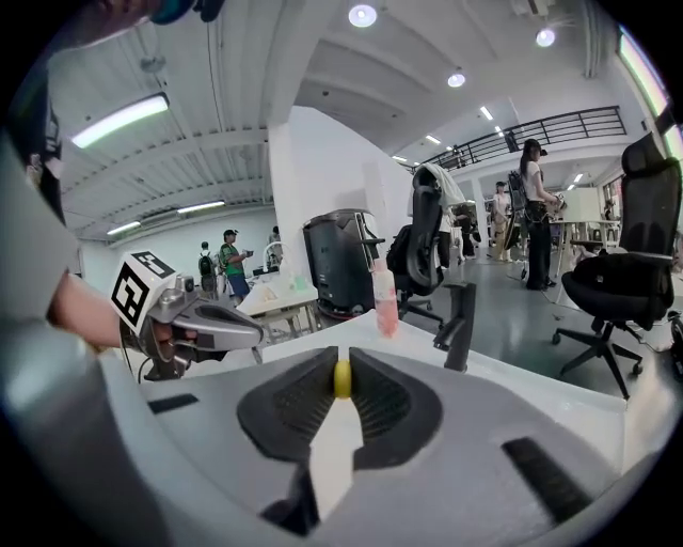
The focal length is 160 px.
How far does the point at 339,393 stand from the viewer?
8.9 centimetres

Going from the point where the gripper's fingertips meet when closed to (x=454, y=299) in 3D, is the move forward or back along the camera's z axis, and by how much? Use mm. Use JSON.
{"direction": "forward", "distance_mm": 134}

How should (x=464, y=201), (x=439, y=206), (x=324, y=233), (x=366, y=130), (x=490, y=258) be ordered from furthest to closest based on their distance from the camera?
(x=366, y=130), (x=490, y=258), (x=324, y=233), (x=439, y=206), (x=464, y=201)

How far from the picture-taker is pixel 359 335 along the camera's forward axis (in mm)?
446

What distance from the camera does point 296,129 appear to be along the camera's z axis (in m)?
2.248

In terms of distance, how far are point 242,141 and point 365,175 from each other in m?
1.862

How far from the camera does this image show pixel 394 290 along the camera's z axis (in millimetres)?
393

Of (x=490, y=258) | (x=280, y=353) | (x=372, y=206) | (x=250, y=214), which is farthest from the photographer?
(x=250, y=214)

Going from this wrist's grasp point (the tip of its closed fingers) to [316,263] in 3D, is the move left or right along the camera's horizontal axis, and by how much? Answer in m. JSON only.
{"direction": "left", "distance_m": 0.304}

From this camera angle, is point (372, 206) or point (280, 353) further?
point (372, 206)

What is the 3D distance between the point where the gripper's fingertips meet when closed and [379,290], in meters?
0.308

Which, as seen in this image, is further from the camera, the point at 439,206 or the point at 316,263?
the point at 316,263

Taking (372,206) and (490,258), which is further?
(490,258)

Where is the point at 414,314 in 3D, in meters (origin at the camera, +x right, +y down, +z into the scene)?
(0.656, 0.454, 1.406)

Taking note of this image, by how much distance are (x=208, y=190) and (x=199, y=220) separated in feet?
3.930

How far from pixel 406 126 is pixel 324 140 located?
4243 mm

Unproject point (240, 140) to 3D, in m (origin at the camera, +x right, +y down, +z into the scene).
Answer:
(-1.441, -1.740, 1.633)

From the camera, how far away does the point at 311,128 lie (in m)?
2.405

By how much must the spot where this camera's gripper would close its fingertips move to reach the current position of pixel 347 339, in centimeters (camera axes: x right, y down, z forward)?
(1.4, 15.8, 33.4)

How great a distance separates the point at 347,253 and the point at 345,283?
28.6cm

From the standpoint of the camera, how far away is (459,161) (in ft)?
14.315

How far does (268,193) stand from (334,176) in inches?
81.54

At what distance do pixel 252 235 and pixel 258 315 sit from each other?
4044 millimetres

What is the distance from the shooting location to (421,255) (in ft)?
3.301

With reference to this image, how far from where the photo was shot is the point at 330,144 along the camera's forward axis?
2617 mm

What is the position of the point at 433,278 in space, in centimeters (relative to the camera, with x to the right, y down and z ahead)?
(60.5, 8.1, 100.7)

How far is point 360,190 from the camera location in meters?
2.981
